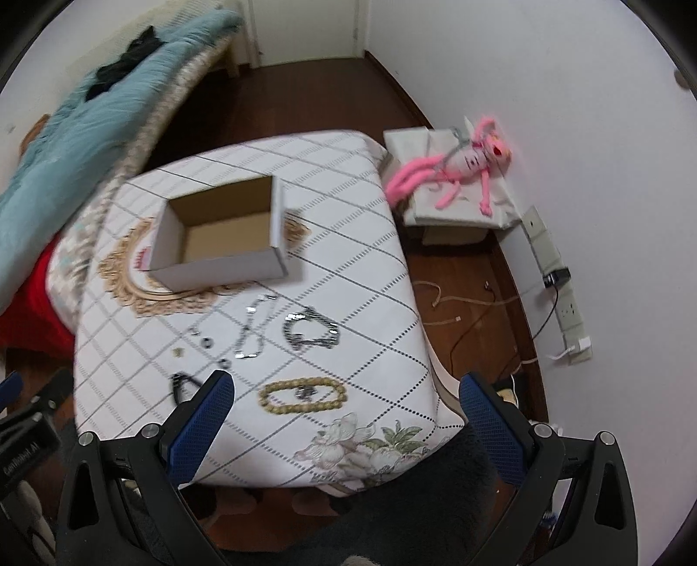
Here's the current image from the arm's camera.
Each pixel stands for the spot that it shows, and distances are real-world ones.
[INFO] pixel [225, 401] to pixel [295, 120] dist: 143.2 centimetres
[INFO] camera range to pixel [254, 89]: 132.8 centimetres
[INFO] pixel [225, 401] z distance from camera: 9.8 centimetres
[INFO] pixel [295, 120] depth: 115.2 centimetres
